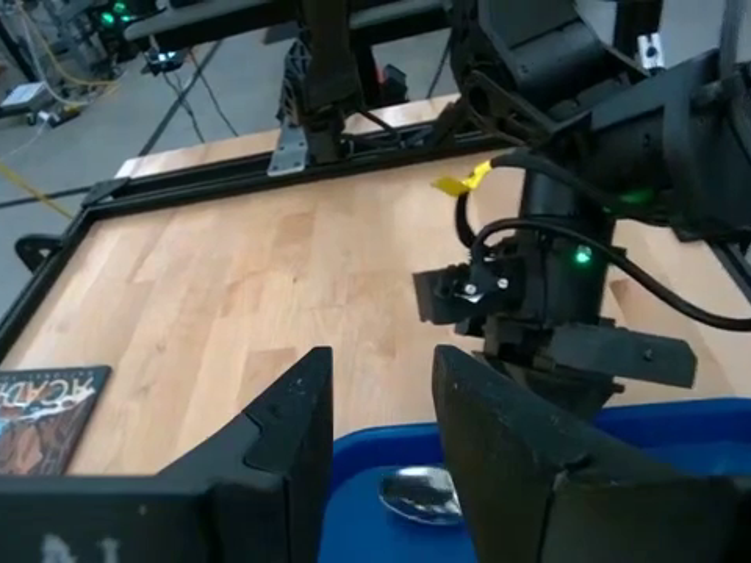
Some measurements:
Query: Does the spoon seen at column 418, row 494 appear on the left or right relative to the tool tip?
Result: right
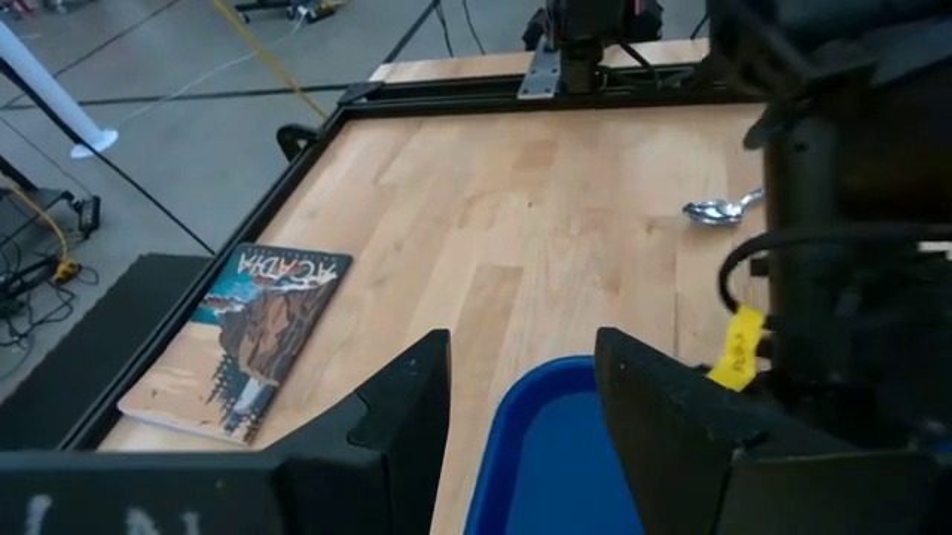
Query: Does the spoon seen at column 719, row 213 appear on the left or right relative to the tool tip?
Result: right
